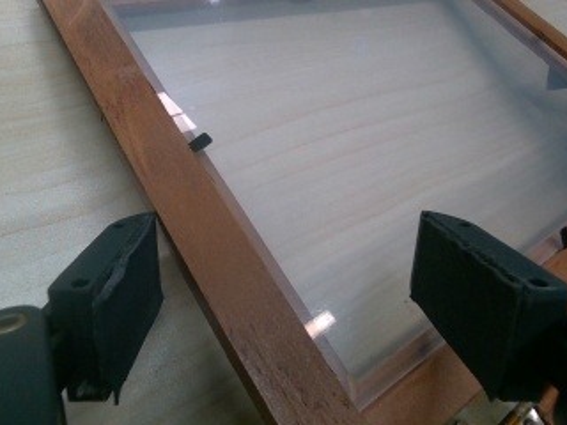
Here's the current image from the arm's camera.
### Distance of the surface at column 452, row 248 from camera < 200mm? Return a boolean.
true

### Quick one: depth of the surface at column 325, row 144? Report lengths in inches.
6.8in

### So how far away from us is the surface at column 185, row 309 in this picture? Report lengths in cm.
12.0cm

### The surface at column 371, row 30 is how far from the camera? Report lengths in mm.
223mm

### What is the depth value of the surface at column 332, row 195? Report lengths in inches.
6.4in

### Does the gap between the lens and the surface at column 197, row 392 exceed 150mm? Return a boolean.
false

